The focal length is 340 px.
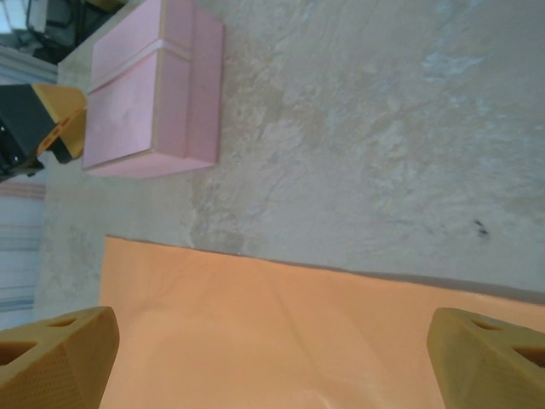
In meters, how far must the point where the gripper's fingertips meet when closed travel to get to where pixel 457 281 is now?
0.13

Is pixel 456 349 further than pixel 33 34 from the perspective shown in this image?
No

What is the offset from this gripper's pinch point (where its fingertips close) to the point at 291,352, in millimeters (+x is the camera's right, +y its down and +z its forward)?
(15, 75, 150)

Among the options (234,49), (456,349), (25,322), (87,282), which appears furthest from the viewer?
(25,322)

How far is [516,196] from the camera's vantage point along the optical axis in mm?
167

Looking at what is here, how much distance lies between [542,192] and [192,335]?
29.0cm

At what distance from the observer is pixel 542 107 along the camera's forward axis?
0.537 ft

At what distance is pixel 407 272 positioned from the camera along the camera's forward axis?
7.79 inches

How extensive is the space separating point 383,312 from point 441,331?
122 millimetres

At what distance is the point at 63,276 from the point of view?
1.830 feet

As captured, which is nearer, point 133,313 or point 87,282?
point 133,313

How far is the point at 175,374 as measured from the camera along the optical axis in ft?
1.07

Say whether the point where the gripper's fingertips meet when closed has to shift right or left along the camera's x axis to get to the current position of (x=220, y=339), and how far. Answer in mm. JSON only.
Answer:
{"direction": "left", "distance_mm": 44}

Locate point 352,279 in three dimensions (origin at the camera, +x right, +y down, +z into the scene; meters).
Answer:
(0.054, 0.050, 0.218)

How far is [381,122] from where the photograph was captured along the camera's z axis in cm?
21.7

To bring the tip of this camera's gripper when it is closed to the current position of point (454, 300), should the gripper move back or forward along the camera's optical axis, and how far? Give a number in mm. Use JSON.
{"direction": "forward", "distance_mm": 85}

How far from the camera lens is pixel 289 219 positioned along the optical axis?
260mm

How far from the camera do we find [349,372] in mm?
213

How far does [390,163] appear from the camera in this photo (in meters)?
0.21

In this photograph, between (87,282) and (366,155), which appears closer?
(366,155)

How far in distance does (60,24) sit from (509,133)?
119.65 inches

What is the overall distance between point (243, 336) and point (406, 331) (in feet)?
0.44

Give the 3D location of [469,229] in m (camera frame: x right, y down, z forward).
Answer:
(0.107, 0.015, 0.179)

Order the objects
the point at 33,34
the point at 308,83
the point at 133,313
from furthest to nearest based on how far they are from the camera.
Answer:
the point at 33,34 > the point at 133,313 > the point at 308,83

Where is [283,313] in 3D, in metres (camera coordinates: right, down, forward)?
(0.010, 0.084, 0.253)

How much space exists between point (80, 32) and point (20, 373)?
3023 millimetres

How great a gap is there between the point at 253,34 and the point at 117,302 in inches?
13.95
